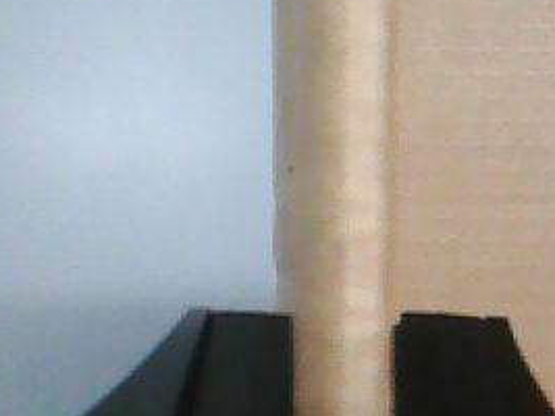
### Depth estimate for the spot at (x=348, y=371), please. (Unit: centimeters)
9.7

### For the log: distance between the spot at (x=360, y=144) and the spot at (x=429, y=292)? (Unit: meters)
0.219

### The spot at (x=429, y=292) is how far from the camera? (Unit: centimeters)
30.5

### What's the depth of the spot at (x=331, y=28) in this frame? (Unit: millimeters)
92

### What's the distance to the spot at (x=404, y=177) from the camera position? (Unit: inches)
12.1

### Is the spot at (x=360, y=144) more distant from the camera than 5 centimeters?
Yes

